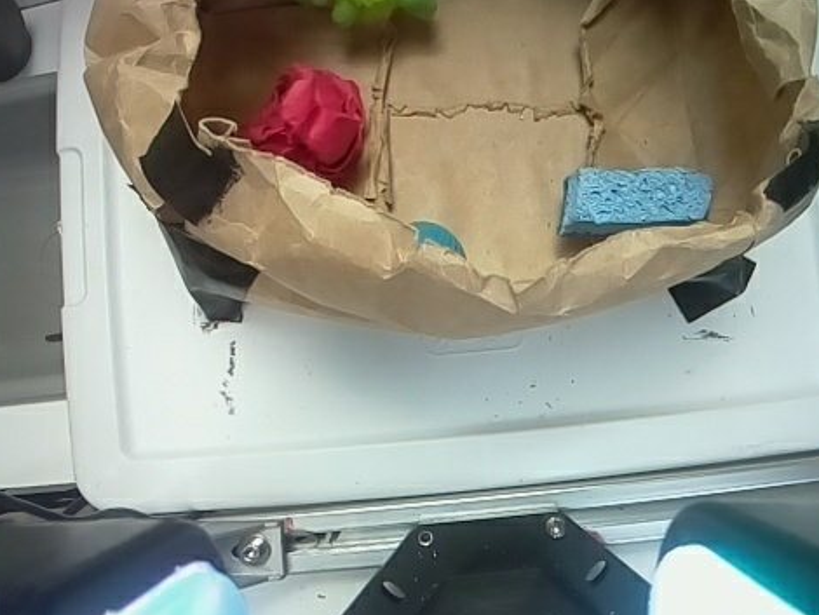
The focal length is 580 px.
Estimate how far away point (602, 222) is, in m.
0.26
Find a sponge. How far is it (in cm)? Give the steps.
Location: (605, 201)
Opposite edges: (565, 201), (710, 204)
Size in the image = √((710 − 565)² + (204 − 201)²) = 145 px
Physical size ≈ 6.9 cm
Distance from the camera = focal length × physical size / size in the image = 580 × 6.9 / 145 = 27.6 cm
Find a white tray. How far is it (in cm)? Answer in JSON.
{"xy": [276, 410], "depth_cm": 28.4}
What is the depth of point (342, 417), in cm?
28.3
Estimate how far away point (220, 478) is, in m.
0.28
